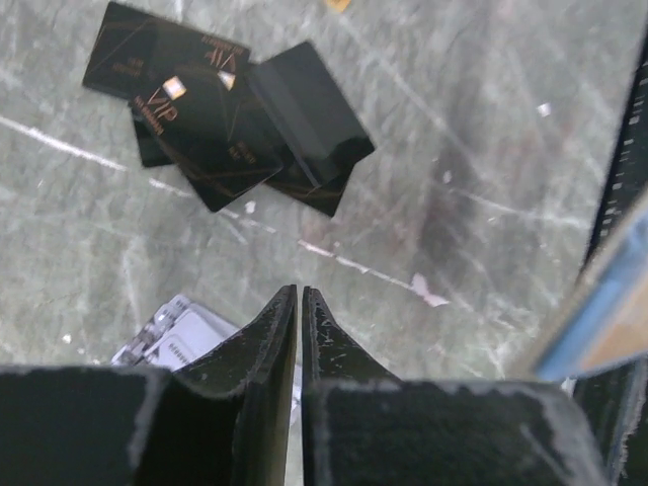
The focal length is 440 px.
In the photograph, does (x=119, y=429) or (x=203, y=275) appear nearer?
(x=119, y=429)

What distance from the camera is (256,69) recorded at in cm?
27.4

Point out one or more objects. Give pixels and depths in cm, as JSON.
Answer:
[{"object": "marbled table", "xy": [42, 233], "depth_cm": 24.1}, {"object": "silvery-grey card", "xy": [178, 340], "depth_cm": 24.6}]

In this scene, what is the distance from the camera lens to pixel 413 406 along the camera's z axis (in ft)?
0.11

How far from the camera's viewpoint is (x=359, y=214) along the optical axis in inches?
11.62

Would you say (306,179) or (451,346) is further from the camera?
(451,346)

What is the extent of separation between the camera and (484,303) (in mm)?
317

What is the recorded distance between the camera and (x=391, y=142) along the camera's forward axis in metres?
0.31

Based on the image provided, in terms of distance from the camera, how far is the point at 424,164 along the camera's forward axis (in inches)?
12.26

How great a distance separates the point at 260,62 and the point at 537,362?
23.5 cm

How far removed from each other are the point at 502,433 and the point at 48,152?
0.919 feet

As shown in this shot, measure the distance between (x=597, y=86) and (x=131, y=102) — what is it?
36.0 cm

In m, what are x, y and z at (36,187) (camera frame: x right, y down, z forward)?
(-0.161, -0.031, 0.242)

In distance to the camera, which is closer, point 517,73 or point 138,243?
point 138,243

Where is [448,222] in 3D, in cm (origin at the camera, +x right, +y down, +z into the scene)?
(8.8, -1.5, 31.4)

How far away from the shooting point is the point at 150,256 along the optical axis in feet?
0.84

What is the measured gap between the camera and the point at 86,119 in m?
0.25
